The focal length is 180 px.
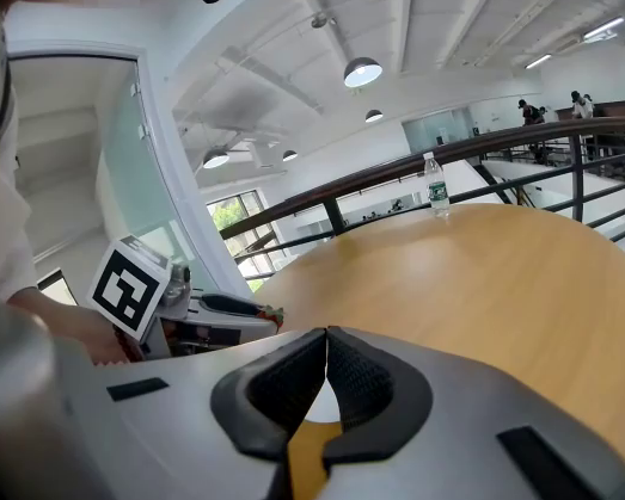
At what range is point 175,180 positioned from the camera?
864 millimetres

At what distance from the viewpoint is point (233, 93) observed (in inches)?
106.11

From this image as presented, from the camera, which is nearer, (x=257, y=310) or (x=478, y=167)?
(x=257, y=310)

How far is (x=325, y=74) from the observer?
308.0 cm

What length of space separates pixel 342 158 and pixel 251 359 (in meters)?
6.12

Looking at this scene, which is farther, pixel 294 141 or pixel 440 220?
pixel 294 141

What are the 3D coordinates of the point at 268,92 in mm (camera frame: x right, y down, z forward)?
(-1043, -3385, 3082)

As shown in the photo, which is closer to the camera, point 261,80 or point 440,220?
point 440,220

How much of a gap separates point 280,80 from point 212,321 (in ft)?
14.78

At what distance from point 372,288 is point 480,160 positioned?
21.301 ft

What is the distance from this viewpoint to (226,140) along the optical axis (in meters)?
4.08

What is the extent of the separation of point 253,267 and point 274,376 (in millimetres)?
5423

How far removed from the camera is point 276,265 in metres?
5.38

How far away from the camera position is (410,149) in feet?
15.38

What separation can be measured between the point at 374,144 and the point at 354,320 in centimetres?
600.0

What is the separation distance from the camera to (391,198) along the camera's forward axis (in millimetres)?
5129

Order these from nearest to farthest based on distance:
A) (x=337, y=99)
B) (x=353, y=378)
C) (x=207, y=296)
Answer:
(x=353, y=378) < (x=207, y=296) < (x=337, y=99)

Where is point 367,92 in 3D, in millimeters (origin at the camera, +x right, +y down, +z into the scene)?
(1546, -4692, 4080)

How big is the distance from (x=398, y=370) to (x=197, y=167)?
4.59 meters

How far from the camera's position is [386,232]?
0.63 m

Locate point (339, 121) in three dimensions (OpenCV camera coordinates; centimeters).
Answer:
(78.7, -399.7, 475.4)

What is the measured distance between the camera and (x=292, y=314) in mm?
424

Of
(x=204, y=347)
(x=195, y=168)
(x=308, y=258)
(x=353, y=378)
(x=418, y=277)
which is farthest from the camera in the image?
(x=195, y=168)
